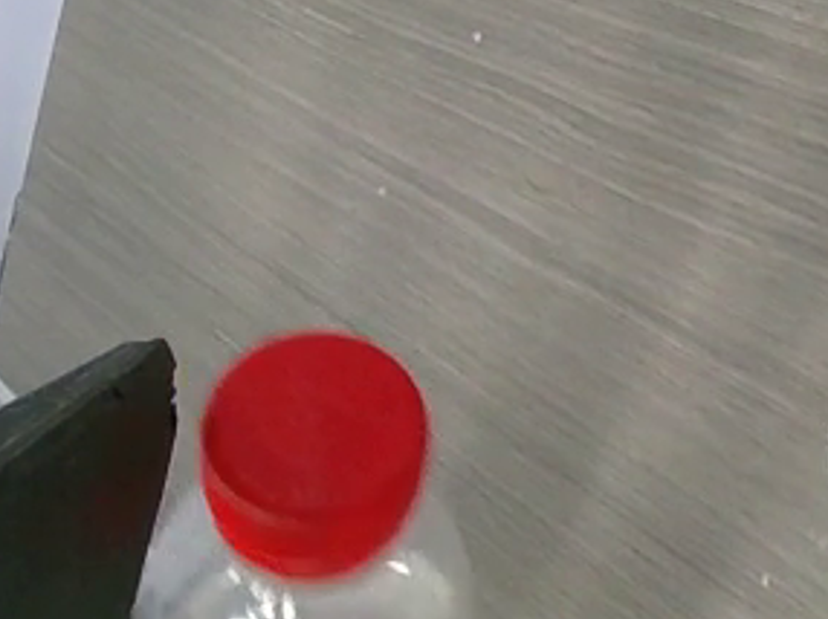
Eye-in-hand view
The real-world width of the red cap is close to 3 centimetres.
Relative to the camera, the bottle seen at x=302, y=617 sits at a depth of 18 centimetres.
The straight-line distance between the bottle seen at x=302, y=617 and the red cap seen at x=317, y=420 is 5 centimetres.
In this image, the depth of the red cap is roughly 15 centimetres.
